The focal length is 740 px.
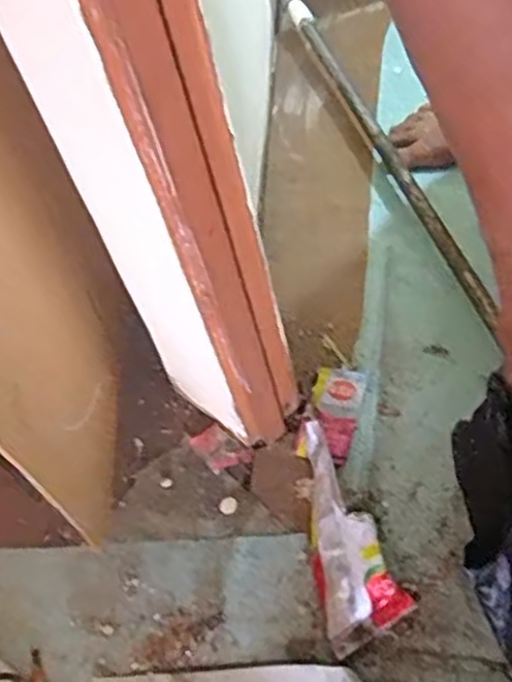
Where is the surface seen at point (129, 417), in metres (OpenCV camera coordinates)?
(-0.114, 0.069, 0.704)

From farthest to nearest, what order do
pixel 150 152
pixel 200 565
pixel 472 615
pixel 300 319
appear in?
1. pixel 300 319
2. pixel 200 565
3. pixel 472 615
4. pixel 150 152

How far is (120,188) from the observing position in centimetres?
49.7

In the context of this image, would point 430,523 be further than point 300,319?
No

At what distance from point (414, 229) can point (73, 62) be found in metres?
0.45

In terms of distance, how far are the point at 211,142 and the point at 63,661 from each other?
411 mm

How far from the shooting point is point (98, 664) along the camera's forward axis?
582mm

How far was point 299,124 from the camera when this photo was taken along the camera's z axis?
90.6 centimetres

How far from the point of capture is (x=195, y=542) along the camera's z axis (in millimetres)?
622

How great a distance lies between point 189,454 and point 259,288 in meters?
0.22

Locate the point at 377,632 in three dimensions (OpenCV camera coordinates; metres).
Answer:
(0.089, 0.213, 0.548)

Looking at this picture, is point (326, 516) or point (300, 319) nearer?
point (326, 516)

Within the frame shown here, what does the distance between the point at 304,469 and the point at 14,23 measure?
1.327ft

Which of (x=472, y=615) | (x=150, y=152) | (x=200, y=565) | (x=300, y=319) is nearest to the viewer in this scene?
(x=150, y=152)

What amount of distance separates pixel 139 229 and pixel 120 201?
26 millimetres

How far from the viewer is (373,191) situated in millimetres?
818

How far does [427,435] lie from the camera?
0.64 metres

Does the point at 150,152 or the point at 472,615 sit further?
the point at 472,615

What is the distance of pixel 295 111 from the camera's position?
91.7 centimetres

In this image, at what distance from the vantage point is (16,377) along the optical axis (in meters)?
0.48

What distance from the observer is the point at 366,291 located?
73.7cm

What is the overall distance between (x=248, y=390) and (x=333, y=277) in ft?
0.73

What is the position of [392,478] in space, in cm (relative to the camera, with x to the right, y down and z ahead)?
(11.6, 11.5, 62.5)
